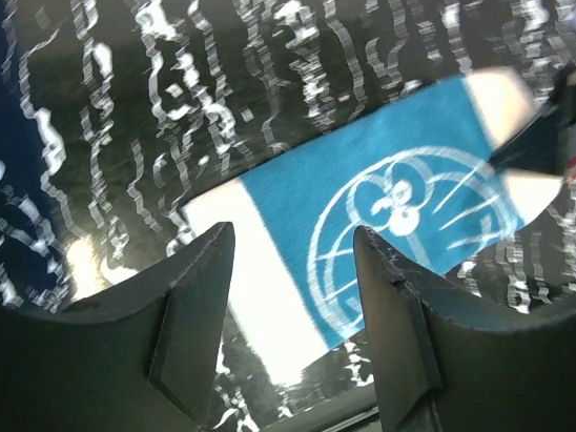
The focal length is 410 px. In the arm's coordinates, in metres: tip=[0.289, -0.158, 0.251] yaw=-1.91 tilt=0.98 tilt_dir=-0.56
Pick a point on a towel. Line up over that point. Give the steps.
Towel: at (406, 173)
Where the gripper would land: (214, 224)
Offset right in the picture: about 0.184 m
Offset up in the picture: about 0.052 m
Picture right, in the arm's axes = (cos(yaw), sin(yaw)) = (cos(-1.91), sin(-1.91)) = (-0.333, -0.943)
Picture up, in the arm's axes = (-sin(yaw), cos(yaw)) = (0.943, -0.333)
Move = offset right * picture right + offset up * picture up = 0.184 * (-0.333, -0.943) + 0.052 * (0.943, -0.333) = (-0.012, -0.191) m
Goal = tip + move = (0.289, -0.158) + (-0.012, -0.191) = (0.277, -0.349) m
Distance to move = sqrt((-0.012)^2 + (-0.191)^2) = 0.191 m
Already lined up (within 0.02 m)? 0.191 >= 0.02, so no
